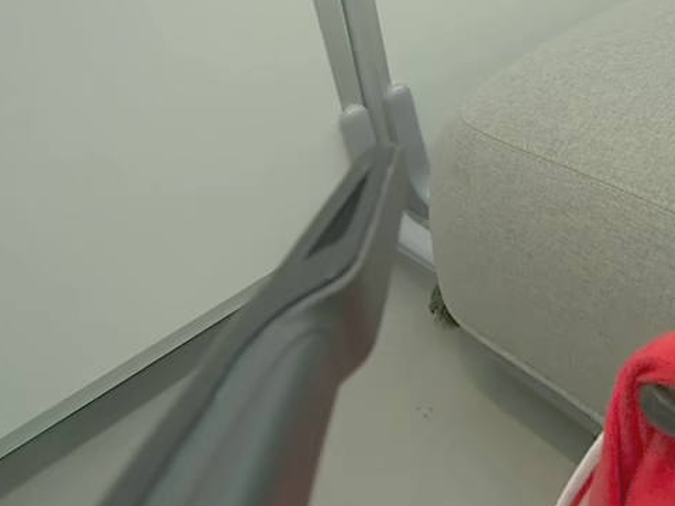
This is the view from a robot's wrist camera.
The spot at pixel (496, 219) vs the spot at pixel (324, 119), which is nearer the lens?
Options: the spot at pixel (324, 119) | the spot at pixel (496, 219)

the spot at pixel (496, 219)

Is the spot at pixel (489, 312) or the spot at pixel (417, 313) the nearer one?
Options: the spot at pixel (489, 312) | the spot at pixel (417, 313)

the spot at pixel (489, 312)

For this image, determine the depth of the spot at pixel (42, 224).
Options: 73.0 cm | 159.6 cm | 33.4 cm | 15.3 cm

73.0 cm

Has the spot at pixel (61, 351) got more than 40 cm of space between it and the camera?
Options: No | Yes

Yes

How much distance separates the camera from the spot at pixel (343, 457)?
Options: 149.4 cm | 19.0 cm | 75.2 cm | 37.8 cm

75.2 cm

